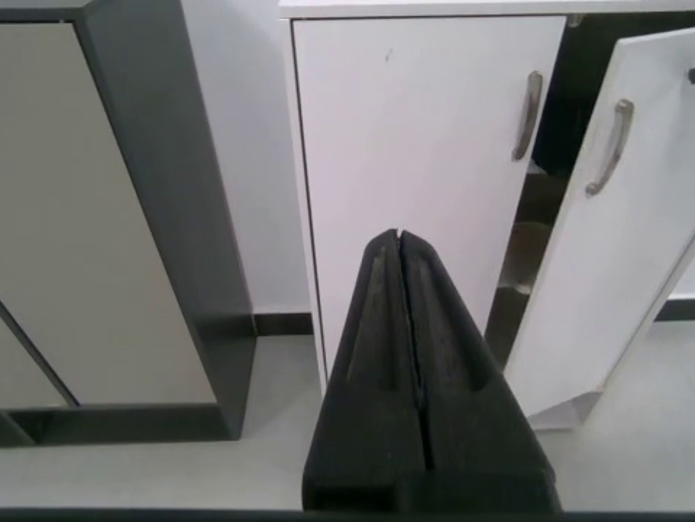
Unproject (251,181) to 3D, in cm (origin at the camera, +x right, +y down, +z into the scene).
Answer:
(-16.7, -13.7, 83.0)

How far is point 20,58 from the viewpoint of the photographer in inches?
16.80

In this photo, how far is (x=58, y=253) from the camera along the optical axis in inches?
22.72

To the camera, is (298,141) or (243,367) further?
(243,367)

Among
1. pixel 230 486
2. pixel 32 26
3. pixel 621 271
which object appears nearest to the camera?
pixel 32 26

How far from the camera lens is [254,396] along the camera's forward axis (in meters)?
0.959

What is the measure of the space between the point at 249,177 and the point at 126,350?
0.340m

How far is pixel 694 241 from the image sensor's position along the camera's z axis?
23.51 inches

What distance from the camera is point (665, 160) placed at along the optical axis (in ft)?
1.668

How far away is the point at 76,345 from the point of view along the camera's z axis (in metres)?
0.691

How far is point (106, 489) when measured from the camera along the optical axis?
834 mm

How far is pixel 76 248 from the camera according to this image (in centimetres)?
57.3

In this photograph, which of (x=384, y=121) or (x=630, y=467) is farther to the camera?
(x=630, y=467)

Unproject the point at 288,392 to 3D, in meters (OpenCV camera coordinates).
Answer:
(-0.119, 0.268, 0.964)

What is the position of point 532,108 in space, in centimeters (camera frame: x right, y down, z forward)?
(18.0, -14.9, 45.6)

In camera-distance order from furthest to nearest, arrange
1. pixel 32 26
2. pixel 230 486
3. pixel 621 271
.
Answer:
1. pixel 230 486
2. pixel 621 271
3. pixel 32 26

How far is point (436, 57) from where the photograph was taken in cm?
43.1

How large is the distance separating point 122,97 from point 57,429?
27.82 inches

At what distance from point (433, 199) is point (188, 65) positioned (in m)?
0.402

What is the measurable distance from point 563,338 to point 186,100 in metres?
0.641

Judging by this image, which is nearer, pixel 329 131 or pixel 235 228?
pixel 329 131

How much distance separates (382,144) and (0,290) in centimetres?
52.3

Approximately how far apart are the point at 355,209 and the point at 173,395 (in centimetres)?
47.5
